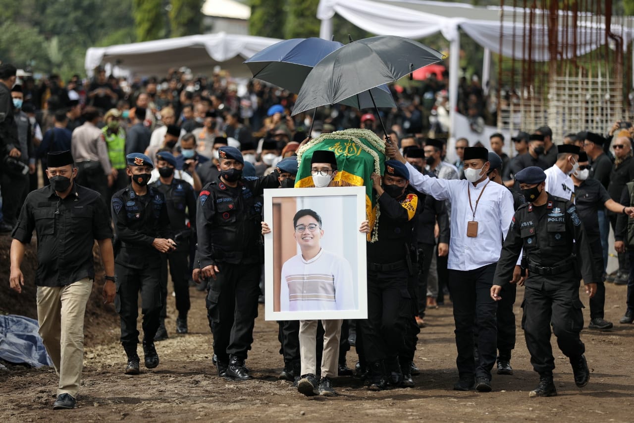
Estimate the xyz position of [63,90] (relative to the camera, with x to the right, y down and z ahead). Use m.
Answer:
(-5.89, -2.81, 42.34)

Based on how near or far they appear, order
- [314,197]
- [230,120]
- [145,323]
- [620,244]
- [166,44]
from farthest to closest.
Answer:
[166,44] > [230,120] > [620,244] > [145,323] > [314,197]

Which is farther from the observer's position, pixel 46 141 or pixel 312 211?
pixel 46 141

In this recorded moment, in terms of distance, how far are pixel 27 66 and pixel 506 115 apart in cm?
1851

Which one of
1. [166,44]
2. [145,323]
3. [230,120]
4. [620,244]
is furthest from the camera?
[166,44]

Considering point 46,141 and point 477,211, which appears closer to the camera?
point 477,211

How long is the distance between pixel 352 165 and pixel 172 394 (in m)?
2.68

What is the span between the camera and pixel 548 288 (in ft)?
51.5

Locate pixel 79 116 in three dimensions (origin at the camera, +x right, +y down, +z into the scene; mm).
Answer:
(-4367, -1749, 33500)

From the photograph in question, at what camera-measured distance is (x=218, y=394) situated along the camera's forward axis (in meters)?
16.3

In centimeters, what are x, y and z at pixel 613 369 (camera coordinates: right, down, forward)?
(303, 161, 1859)

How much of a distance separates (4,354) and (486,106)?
2715 cm

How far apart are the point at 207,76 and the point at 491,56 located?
13152 mm

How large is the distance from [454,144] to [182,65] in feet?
87.1

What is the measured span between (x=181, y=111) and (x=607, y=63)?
13.4m

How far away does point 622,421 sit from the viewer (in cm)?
1389

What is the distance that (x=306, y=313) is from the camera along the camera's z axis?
15219 millimetres

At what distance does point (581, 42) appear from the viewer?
35.4 metres

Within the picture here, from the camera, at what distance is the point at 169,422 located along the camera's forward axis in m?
14.4

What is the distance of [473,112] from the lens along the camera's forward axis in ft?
130

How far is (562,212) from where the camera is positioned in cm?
1578

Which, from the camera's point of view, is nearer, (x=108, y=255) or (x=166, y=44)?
(x=108, y=255)

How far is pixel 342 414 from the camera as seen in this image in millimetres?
14156
